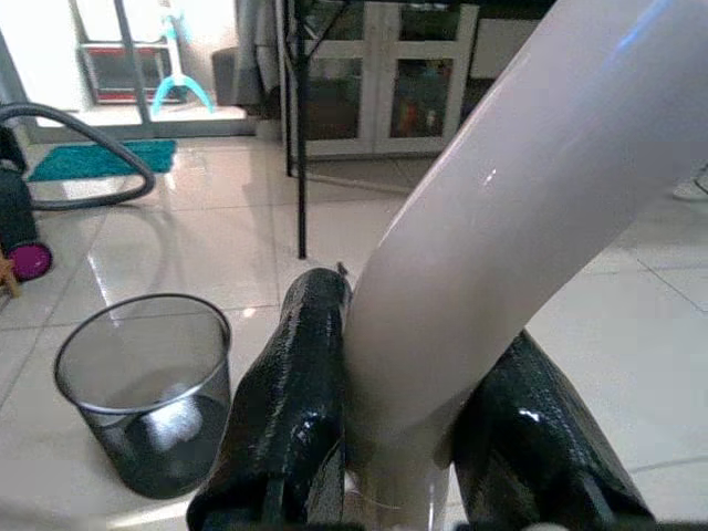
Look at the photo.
The spot at pixel (375, 339) lies at roughly 6.1 centimeters from the camera.
The spot at pixel (320, 285) lies at roughly 7.4 centimeters from the camera.
The spot at pixel (407, 457) lies at roughly 6.9 centimeters from the camera.
